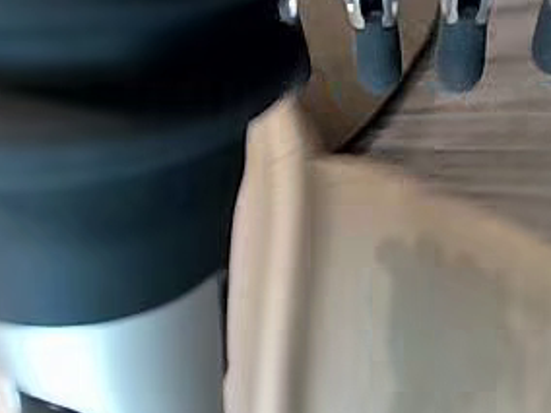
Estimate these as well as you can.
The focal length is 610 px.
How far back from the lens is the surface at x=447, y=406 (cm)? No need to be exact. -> 39 cm
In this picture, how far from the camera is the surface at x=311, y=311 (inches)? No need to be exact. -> 12 in
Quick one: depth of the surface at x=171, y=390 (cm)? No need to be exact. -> 7 cm
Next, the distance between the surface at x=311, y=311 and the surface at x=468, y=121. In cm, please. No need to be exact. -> 56 cm
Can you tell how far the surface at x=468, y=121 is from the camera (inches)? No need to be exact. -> 31 in
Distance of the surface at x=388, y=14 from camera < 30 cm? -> yes
